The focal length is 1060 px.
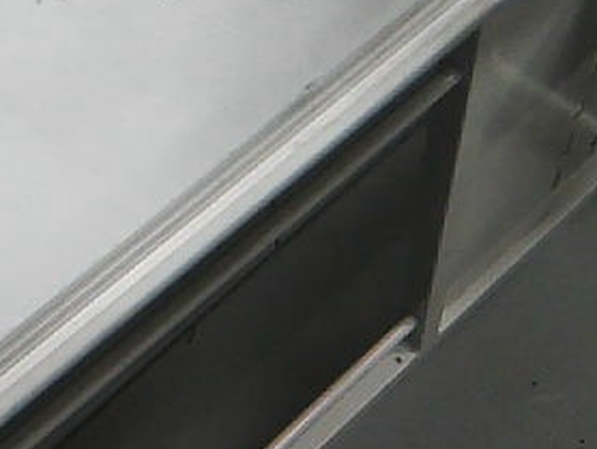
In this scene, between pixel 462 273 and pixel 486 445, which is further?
pixel 486 445

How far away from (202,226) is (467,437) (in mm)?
896

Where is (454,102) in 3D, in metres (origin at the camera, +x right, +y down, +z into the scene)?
(0.071, -0.056, 0.495)

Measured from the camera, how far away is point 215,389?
113.0 centimetres

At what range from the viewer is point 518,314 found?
121.9cm

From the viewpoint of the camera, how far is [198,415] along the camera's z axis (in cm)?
107.8

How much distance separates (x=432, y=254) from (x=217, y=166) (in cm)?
32.0

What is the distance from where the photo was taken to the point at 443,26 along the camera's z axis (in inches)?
13.48

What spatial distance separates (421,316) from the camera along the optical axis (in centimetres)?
68.7

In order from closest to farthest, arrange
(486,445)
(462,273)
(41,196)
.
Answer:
(41,196) < (462,273) < (486,445)

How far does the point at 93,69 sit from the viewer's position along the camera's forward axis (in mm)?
280

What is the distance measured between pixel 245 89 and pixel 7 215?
0.080 meters

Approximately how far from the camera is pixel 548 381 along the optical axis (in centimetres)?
118.0

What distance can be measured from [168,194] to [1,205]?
0.165ft

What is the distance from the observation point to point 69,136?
11.08 inches

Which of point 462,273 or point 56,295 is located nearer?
point 56,295

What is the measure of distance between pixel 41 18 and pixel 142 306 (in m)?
0.087

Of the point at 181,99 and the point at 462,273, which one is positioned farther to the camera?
the point at 462,273

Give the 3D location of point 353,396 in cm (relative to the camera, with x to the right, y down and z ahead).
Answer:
(3.6, 11.4, 70.5)

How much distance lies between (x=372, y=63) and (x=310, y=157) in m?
0.037

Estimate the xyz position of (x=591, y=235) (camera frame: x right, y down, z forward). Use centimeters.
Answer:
(34.1, 1.2, 126.8)

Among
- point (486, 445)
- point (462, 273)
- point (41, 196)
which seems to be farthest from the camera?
point (486, 445)

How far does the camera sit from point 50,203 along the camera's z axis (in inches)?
11.15
